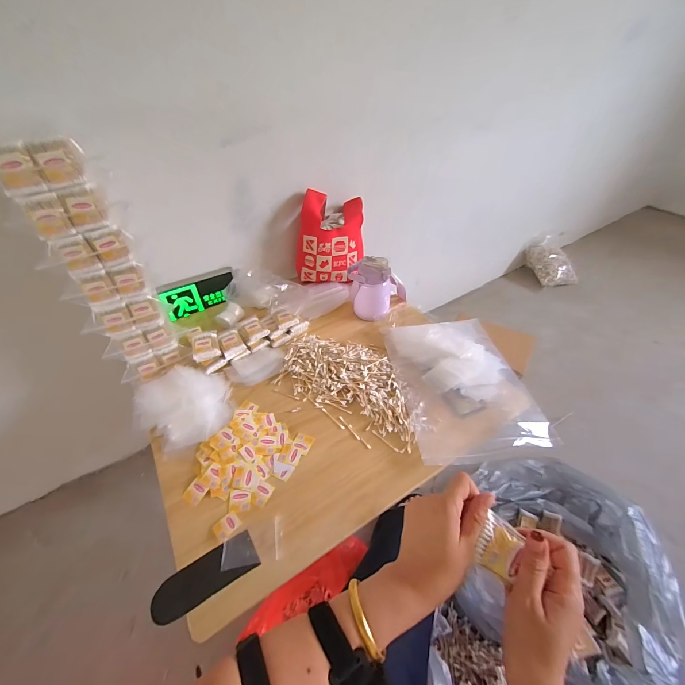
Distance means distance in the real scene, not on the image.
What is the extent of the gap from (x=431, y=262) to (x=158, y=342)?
4.561ft

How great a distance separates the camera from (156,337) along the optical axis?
755 mm

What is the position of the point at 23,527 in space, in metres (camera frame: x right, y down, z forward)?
(-1.019, 0.593, 1.028)

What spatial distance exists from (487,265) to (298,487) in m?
1.676

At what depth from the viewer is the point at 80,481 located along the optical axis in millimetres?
1121

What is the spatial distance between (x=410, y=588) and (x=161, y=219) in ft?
3.090

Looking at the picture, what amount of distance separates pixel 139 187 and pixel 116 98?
17.2cm

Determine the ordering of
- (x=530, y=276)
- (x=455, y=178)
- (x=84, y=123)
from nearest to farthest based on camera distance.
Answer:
(x=84, y=123) → (x=455, y=178) → (x=530, y=276)

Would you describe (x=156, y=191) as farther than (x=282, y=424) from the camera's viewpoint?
Yes

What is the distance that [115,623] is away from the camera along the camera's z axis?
859 mm

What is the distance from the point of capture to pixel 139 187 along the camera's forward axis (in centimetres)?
77.0

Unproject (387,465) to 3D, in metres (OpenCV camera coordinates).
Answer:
(0.088, 0.243, 0.636)

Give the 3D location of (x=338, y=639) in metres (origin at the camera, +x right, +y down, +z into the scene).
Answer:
(-0.003, 0.268, 0.289)

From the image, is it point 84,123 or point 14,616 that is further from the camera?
point 14,616

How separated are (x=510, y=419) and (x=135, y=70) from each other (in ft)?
3.432

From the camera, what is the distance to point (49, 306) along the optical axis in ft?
3.050

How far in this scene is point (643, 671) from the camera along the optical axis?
703 mm

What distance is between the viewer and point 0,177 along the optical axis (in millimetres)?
488

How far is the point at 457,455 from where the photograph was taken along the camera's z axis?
2.111ft

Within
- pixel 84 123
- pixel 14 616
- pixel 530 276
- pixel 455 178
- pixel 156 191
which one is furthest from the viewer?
pixel 530 276

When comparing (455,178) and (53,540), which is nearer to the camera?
(53,540)

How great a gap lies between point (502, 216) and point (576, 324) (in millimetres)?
695

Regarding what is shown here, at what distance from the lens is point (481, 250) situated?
1.771 m
